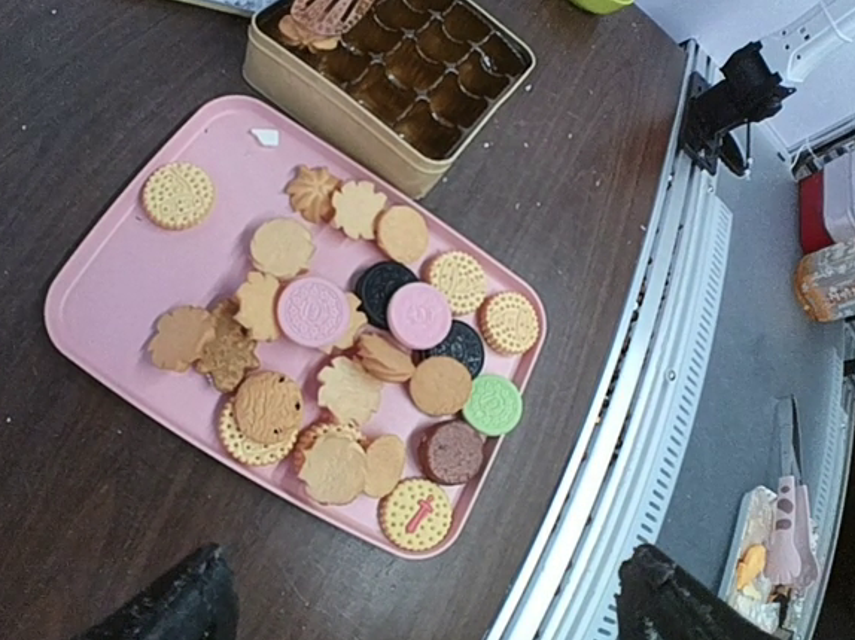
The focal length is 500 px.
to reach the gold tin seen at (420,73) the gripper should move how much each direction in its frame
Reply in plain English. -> The fingertips will meet the gold tin after a gripper-frame move of 0.6 centimetres left, 11.2 centimetres up and 34.1 centimetres forward.
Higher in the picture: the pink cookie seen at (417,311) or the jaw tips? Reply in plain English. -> The pink cookie seen at (417,311) is higher in the picture.
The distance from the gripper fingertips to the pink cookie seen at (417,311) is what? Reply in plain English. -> From the fingertips, the distance to the pink cookie seen at (417,311) comes to 24.3 centimetres.
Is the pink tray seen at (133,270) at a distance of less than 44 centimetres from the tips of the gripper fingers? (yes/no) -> Yes
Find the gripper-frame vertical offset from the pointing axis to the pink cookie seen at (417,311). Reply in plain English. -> The gripper's vertical error to the pink cookie seen at (417,311), expressed in its own frame, is 4.5 centimetres down.
